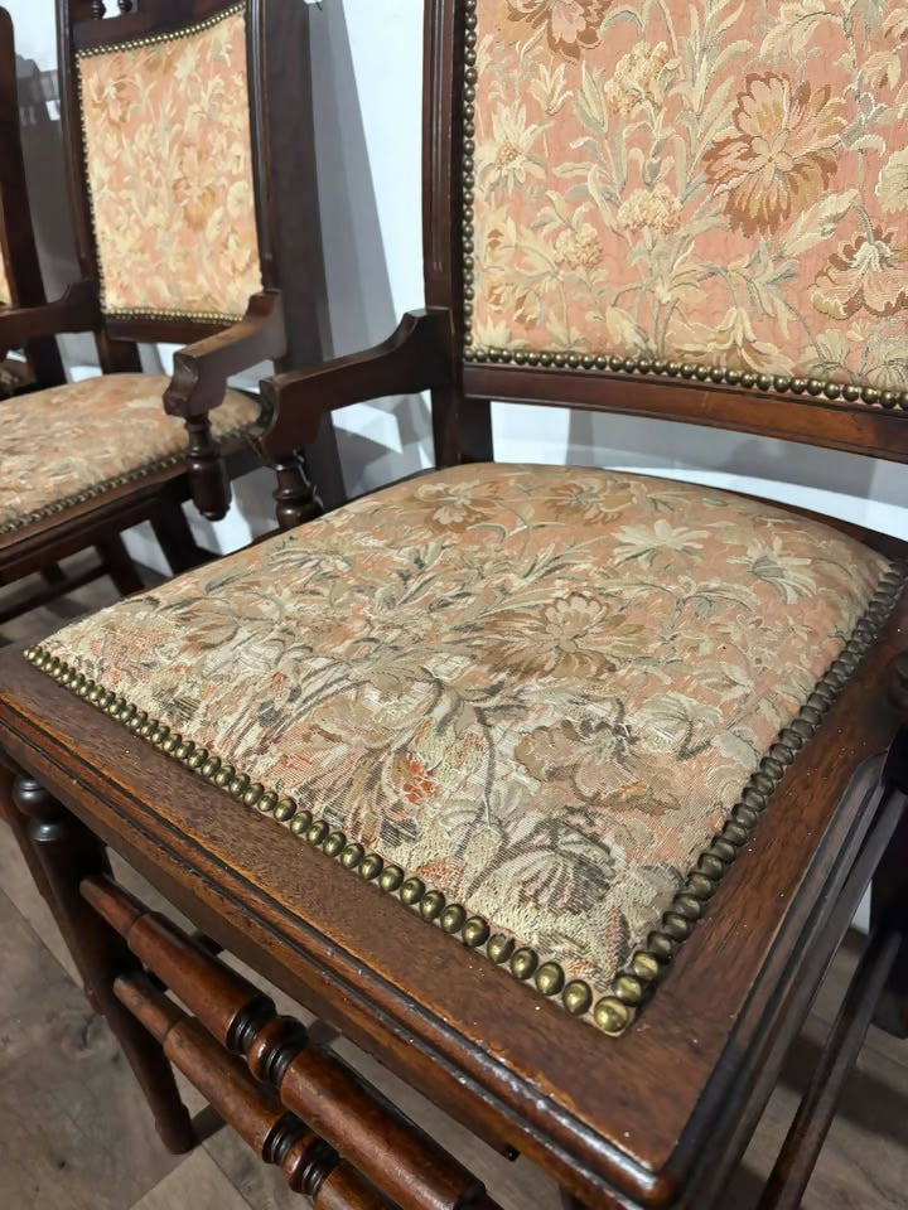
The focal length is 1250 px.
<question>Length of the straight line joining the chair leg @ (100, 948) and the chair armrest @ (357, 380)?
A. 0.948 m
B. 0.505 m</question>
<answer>B.</answer>
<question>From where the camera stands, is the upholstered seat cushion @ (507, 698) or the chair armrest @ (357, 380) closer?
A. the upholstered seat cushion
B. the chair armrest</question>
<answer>A.</answer>
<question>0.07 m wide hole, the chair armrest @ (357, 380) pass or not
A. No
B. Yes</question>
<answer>B.</answer>
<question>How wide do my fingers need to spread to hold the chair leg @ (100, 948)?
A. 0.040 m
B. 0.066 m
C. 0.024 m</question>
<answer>A.</answer>
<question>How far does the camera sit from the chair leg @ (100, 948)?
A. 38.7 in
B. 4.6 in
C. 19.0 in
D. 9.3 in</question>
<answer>A.</answer>
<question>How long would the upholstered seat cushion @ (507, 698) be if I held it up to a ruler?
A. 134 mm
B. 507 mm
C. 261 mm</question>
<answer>B.</answer>
